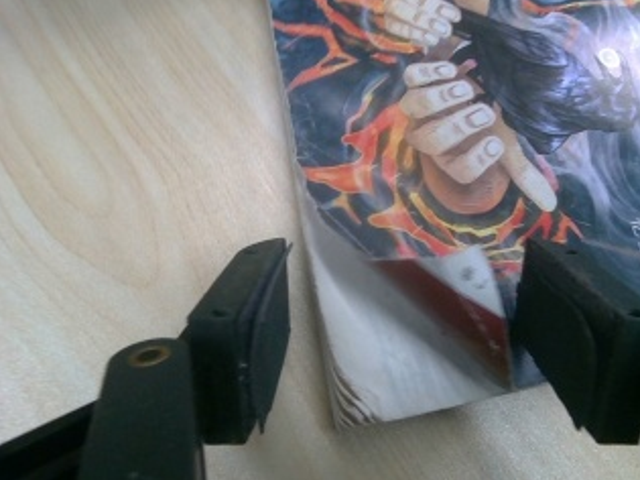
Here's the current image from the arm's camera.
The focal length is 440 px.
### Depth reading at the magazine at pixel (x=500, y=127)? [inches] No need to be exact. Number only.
5

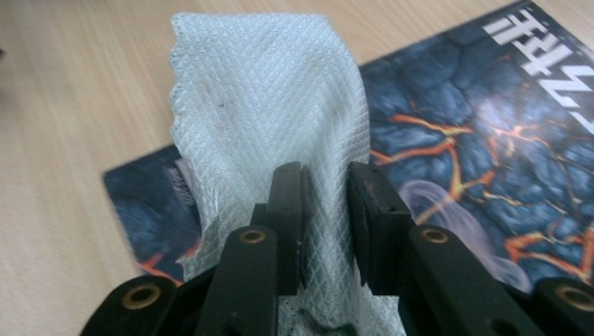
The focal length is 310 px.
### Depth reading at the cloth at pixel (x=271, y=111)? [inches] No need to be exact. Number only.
4

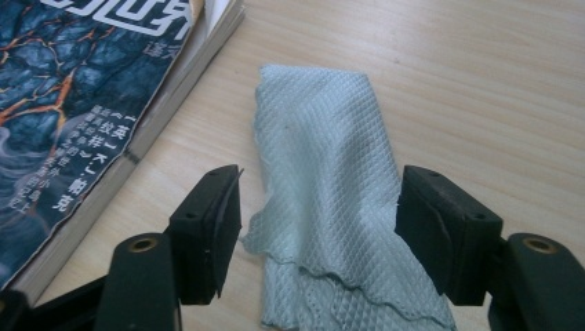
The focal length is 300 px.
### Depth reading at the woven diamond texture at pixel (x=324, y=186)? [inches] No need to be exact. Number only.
5

